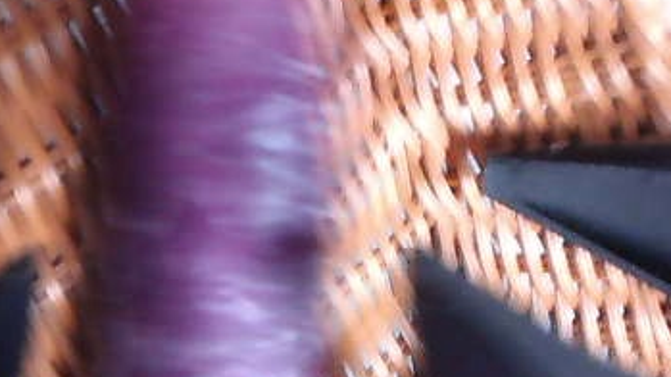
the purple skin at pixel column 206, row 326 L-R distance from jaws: Left 0.1 inches
